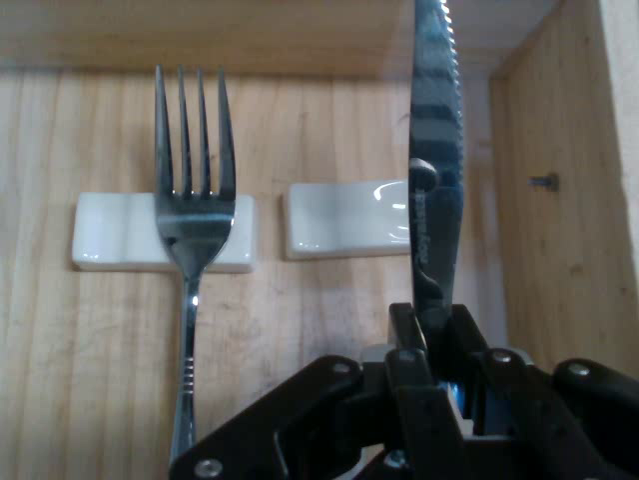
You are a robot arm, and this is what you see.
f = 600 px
Estimate how far from the lens the steel knife @ (435, 189) is. Roughly is fine.
17 cm
Estimate how far from the lens the fork @ (192, 210) is. Roughly is fine.
25 cm
Estimate how far from the lens point (97, 255) is. Roughly is fine.
25 cm
Estimate how far from the lens point (512, 260) is. Roughly is fine.
27 cm
Estimate how far from the lens point (264, 436) is. Roughly is fine.
11 cm
